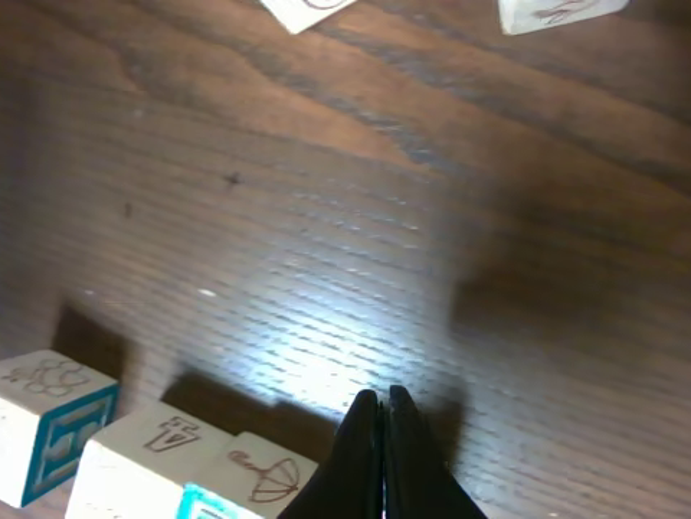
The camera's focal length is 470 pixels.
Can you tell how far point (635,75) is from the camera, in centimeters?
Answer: 11.0 cm.
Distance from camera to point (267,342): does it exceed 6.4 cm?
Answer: Yes.
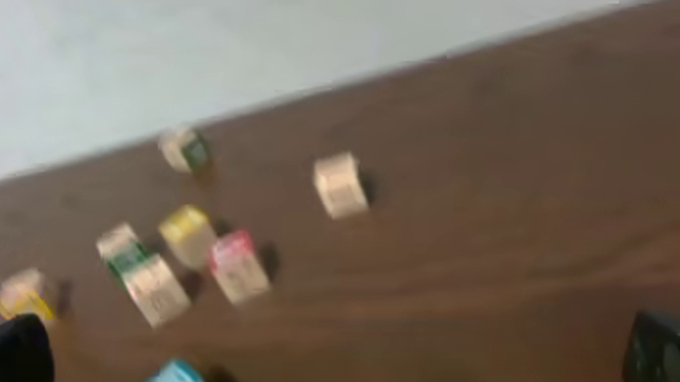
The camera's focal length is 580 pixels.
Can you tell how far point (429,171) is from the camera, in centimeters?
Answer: 44.0 cm.
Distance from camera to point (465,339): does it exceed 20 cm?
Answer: Yes.
